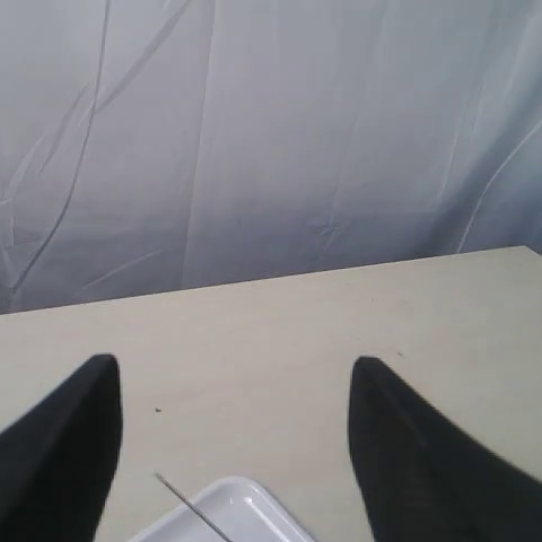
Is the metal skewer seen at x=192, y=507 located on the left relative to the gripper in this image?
Yes
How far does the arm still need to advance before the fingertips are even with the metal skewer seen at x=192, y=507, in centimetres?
24.6 cm
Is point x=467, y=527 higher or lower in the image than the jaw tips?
Lower
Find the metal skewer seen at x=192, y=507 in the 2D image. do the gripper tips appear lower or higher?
Higher
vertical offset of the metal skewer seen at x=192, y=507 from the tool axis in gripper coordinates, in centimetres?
Down 28.3 cm
